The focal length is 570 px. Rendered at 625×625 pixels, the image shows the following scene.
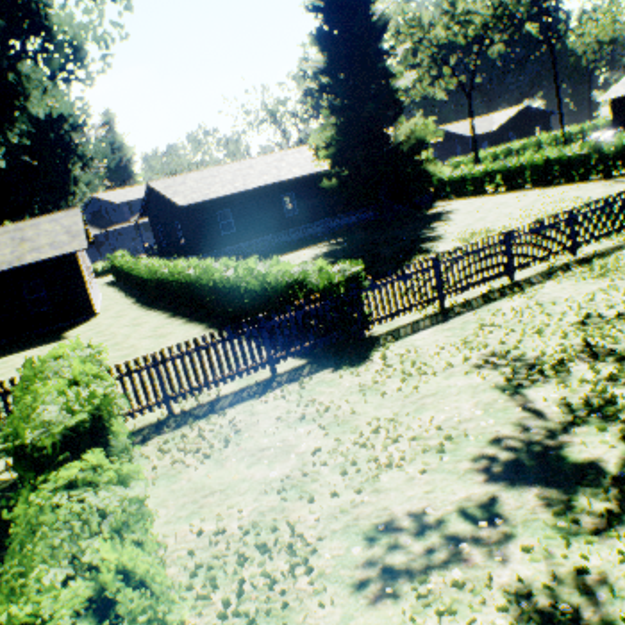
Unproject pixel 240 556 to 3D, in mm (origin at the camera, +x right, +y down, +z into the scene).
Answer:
(-871, 2855, 6592)

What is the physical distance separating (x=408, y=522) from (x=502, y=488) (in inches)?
47.9

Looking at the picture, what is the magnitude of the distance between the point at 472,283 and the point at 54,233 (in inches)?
898

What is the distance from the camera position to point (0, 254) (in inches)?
1083

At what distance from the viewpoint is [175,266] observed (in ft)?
81.3

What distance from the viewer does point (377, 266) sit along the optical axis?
23.7 meters

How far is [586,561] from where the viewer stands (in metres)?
5.56

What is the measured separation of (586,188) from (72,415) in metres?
32.1

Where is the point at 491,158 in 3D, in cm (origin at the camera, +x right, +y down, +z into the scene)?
(2111, -1853, 7167)

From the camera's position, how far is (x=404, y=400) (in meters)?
10.0

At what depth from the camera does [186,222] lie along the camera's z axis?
123 ft

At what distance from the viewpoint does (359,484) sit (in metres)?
7.64

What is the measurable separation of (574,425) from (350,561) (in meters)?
3.77

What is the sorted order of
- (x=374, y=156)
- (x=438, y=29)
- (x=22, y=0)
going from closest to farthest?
(x=22, y=0)
(x=374, y=156)
(x=438, y=29)

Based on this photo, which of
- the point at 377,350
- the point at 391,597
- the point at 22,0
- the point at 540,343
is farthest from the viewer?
the point at 22,0

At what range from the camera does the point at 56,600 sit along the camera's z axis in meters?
3.79

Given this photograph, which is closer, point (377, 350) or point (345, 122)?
point (377, 350)

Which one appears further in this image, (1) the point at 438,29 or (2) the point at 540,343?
(1) the point at 438,29

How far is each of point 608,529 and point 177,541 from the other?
484 centimetres

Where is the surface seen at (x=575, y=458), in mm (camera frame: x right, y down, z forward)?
(3141, 1767, 7274)

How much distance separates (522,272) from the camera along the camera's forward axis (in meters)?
17.1

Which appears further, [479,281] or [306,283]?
[479,281]

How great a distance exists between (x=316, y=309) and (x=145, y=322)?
1177 centimetres
